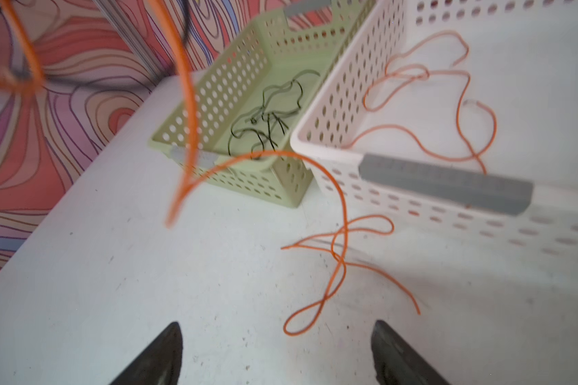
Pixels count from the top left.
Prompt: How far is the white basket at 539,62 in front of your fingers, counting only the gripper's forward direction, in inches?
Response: The approach depth from the fingertips to the white basket at 539,62 is about 7.6 inches.

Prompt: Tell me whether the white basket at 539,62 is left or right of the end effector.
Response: To grasp the white basket at 539,62, the jaws have to slide right.

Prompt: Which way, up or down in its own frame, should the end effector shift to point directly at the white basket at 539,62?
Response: For pointing at the white basket at 539,62, the required vertical shift in the gripper's frame is up.

